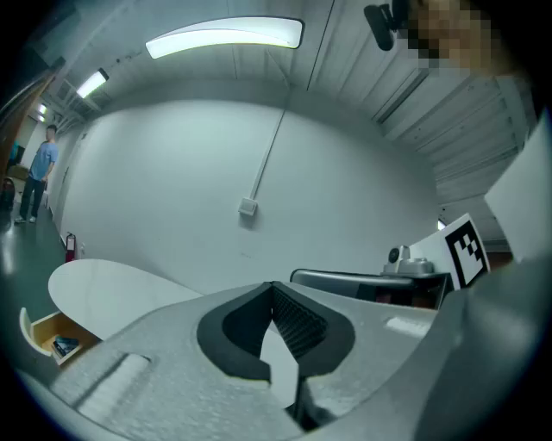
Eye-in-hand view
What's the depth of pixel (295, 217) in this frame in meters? Pixel (295, 217) sits about 0.806 m away.
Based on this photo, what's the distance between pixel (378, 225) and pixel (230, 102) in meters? The distance is about 1.598 m.
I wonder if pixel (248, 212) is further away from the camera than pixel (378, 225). No
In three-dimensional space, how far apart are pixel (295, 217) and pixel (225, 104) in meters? About 1.120 m.
